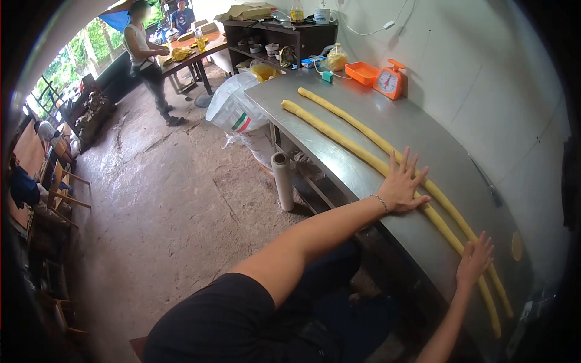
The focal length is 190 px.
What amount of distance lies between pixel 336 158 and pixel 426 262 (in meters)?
0.39

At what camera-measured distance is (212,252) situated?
1.10 m

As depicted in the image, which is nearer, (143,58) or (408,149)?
(408,149)

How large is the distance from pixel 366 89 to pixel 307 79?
26.9cm

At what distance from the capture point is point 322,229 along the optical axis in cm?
36.0

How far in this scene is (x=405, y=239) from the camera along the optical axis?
15.65 inches

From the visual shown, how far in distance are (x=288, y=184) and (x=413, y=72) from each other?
0.83m

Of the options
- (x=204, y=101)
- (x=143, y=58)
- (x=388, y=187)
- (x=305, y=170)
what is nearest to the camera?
(x=388, y=187)

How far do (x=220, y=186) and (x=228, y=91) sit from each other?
73.3 cm

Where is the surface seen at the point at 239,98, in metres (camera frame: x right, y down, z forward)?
(-0.244, -0.394, 0.793)

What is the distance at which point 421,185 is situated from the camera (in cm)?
46.8

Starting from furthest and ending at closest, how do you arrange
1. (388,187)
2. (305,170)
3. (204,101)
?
(204,101) > (305,170) > (388,187)

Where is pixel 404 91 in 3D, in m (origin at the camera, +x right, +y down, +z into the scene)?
(0.531, -0.428, 0.678)

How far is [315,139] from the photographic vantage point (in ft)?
1.83

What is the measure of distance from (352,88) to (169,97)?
9.325 ft

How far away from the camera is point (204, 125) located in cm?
174.5

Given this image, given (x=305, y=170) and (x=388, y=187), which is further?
(x=305, y=170)

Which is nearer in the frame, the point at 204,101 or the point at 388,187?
the point at 388,187

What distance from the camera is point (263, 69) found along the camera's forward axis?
1.27 metres

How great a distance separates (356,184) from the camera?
480 millimetres

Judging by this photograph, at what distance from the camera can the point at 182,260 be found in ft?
3.42

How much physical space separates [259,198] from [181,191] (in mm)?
675

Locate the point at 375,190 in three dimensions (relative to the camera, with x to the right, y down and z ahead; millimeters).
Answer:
(231, 24, 472)
